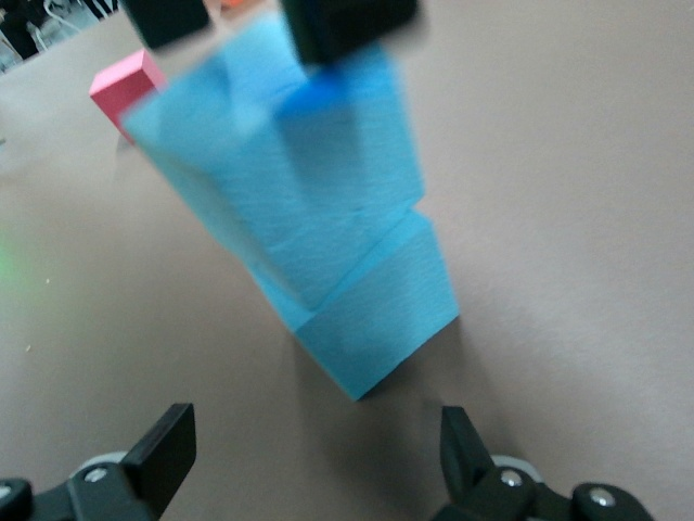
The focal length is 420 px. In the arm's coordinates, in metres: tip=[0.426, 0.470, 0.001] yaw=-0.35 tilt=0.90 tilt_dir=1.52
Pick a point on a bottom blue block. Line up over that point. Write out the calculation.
Bottom blue block: pixel (394, 301)
Going straight down, the gripper lands at: (333, 425)
Gap right in the image ≈ 0.038 m
Gap up in the image ≈ 0.026 m
Image right, in the arm's axes = (cos(yaw), sin(yaw)) = (cos(-0.35), sin(-0.35)) = (0.939, -0.343)
Image up, in the arm's axes = (-sin(yaw), cos(yaw)) = (0.343, 0.939)
Move = gap right * image right + gap up * image up = 0.038 * (0.939, -0.343) + 0.026 * (0.343, 0.939) = (0.045, 0.011) m
New position = tip + move = (0.426, 0.470) + (0.045, 0.011) = (0.471, 0.481) m
Distance to move = sqrt(0.045^2 + 0.011^2) = 0.046 m
Lined up before moving (within 0.02 m)? 0.046 >= 0.02, so no
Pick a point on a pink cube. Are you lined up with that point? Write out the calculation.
Pink cube: pixel (124, 81)
Going straight down, the gripper lands at: (333, 425)
Gap right in the image ≈ -0.202 m
Gap up in the image ≈ 0.344 m
Image right, in the arm's axes = (cos(yaw), sin(yaw)) = (cos(-0.35), sin(-0.35)) = (0.939, -0.343)
Image up, in the arm's axes = (-sin(yaw), cos(yaw)) = (0.343, 0.939)
Move = gap right * image right + gap up * image up = -0.202 * (0.939, -0.343) + 0.344 * (0.343, 0.939) = (-0.072, 0.392) m
New position = tip + move = (0.426, 0.470) + (-0.072, 0.392) = (0.354, 0.862) m
Distance to move = sqrt((-0.072)^2 + 0.392^2) = 0.399 m
Lined up (within 0.02 m)? 0.399 >= 0.02, so no
